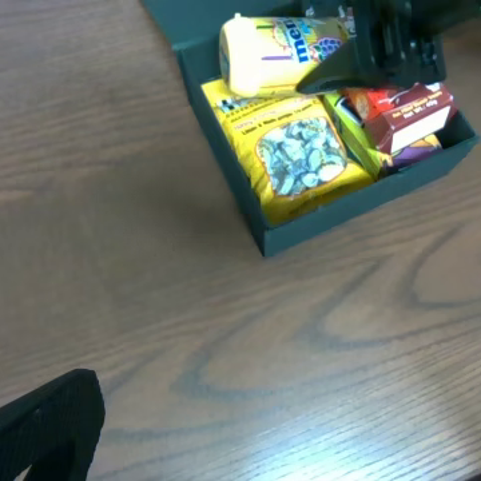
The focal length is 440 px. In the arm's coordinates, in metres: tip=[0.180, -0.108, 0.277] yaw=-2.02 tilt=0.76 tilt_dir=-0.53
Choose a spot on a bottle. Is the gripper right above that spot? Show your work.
Bottle: pixel (266, 48)
Spot straight below the gripper: (267, 381)
Offset right in the picture ≈ -0.012 m
Offset up in the picture ≈ 0.267 m
Picture right, in the arm's axes = (cos(yaw), sin(yaw)) = (cos(-2.02), sin(-2.02)) = (-0.434, -0.901)
Picture up, in the arm's axes = (-sin(yaw), cos(yaw)) = (0.901, -0.434)
Move = offset right × picture right + offset up × picture up = -0.012 × (-0.434, -0.901) + 0.267 × (0.901, -0.434) = (0.246, -0.105) m
New position = tip + move = (0.180, -0.108) + (0.246, -0.105) = (0.426, -0.213) m
Distance to move = √(0.246² + (-0.105)²) = 0.267 m
Lined up (within 0.02 m)? 0.267 ≥ 0.02, so no
